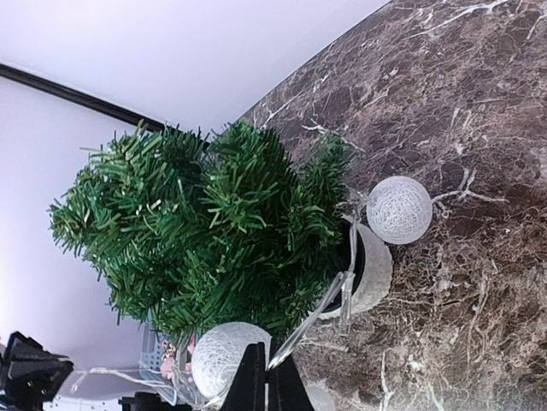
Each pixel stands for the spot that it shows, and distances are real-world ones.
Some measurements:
Judging from the image, how far is the spot at (x=117, y=350) from the spot at (x=426, y=56)?
About 90.2 cm
the spot at (x=117, y=350) further than 44 cm from cam
(yes/no)
Yes
I want to know how far the spot at (x=426, y=56) is from the camera.
About 31.0 cm
The spot at (x=473, y=266) closer than 8.5 cm to the lens? (yes/no)
No
Which is closer to where the photo was taken from, the spot at (x=314, y=380) or the spot at (x=465, y=154)?
The spot at (x=465, y=154)
What's the distance between the spot at (x=314, y=380) and the spot at (x=175, y=163)?
About 30.1 cm
Camera-wise, the spot at (x=175, y=163) or the spot at (x=370, y=189), which is closer?
The spot at (x=175, y=163)
